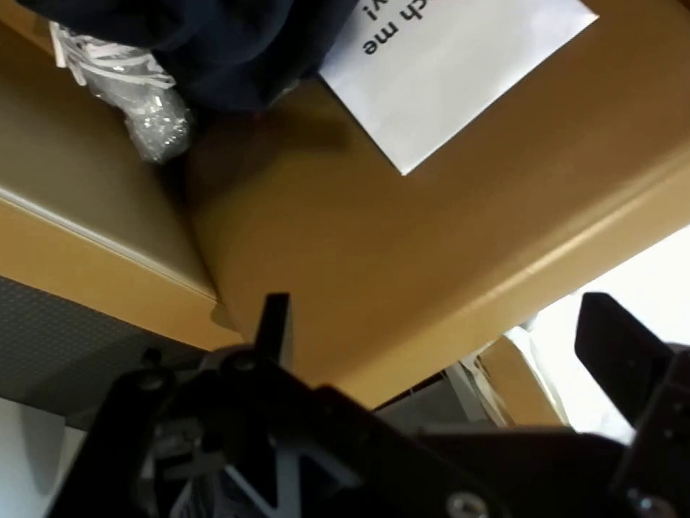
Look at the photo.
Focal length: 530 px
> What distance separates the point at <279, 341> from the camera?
About 12.7 centimetres.
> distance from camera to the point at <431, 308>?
53.9 centimetres from the camera.
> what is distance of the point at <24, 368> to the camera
It's 196.4 centimetres away.
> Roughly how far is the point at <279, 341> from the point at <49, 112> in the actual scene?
About 58.8 centimetres apart.
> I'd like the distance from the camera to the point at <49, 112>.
Somewhere near 58.8 centimetres.
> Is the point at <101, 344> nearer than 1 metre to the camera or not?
No
